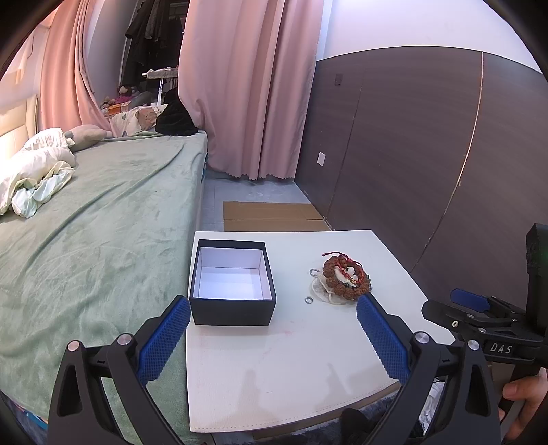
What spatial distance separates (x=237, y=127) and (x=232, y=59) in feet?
1.916

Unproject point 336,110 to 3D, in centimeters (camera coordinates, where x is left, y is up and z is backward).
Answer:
(-42.3, 83.8, -119.8)

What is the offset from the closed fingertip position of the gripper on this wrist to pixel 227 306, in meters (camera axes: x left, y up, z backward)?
(0.054, -0.051, -0.106)

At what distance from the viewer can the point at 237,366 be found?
218mm

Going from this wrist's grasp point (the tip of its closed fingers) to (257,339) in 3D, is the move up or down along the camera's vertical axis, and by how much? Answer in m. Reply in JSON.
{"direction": "down", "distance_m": 0.105}

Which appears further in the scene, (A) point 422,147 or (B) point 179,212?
(A) point 422,147

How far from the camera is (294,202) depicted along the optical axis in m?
1.635

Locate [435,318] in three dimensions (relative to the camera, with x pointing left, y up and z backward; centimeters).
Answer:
(-13.3, -6.9, -12.5)

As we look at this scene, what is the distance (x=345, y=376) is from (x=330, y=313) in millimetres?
108

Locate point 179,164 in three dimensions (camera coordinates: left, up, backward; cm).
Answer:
(38.9, 29.0, -77.2)

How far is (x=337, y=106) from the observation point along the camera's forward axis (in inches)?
46.53

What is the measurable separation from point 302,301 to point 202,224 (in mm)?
1028

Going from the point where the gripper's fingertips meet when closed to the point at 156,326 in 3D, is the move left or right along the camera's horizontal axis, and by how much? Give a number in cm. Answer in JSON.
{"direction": "left", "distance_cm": 5.0}

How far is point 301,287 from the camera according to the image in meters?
0.347

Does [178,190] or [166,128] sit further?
[166,128]

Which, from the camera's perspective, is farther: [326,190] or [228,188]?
[228,188]

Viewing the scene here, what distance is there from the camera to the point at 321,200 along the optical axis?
149.5cm

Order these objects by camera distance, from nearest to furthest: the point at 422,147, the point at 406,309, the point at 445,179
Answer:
the point at 406,309, the point at 445,179, the point at 422,147

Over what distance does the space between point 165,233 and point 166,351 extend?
0.378 m

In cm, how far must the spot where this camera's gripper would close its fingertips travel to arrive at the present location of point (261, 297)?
19.4

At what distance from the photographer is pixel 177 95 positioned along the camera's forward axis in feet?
3.980

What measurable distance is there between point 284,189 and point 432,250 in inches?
53.80

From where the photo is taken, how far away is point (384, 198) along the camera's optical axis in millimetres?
892

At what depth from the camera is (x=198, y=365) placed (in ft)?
0.683

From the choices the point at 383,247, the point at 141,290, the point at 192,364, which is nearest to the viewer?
the point at 192,364

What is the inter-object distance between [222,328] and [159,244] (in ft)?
0.717

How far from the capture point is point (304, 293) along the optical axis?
0.337 m
